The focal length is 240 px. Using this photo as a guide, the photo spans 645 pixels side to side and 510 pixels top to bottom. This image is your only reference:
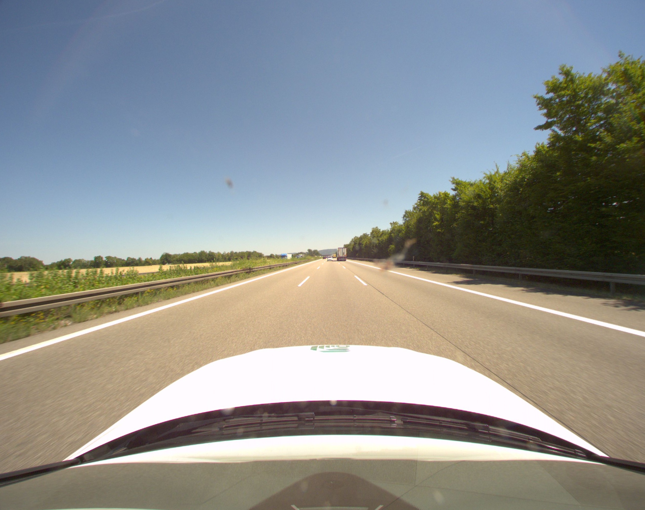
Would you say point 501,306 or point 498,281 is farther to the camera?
point 498,281

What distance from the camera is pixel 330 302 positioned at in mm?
7851

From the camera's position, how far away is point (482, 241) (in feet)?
59.8

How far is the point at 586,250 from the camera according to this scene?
10353mm

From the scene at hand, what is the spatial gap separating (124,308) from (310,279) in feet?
33.4

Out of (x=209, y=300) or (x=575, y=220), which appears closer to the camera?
(x=209, y=300)

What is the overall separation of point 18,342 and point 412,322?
7804 millimetres

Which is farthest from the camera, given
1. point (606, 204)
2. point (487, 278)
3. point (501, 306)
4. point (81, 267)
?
point (487, 278)

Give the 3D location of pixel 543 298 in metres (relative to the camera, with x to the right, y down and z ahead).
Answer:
(7.12, 1.46, 7.95)

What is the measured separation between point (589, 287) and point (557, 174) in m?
5.25

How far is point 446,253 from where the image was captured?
24.5 meters

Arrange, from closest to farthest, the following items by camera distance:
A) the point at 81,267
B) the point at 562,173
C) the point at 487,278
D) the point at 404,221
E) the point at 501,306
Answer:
the point at 501,306 < the point at 81,267 < the point at 562,173 < the point at 487,278 < the point at 404,221

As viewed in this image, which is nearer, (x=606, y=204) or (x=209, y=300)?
(x=209, y=300)

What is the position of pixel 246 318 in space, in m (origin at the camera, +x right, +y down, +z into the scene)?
(-1.99, 1.60, 5.98)

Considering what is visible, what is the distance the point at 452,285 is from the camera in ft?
38.4

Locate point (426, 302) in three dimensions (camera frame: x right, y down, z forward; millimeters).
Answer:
(3142, 1535, 7607)

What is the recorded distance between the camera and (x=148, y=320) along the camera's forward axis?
19.7 ft

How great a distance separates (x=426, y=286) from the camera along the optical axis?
37.6 ft

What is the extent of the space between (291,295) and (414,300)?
15.0 ft

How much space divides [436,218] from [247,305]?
959 inches

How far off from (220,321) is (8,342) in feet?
12.3

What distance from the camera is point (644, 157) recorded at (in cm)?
841

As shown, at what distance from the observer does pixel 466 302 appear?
7.51 m
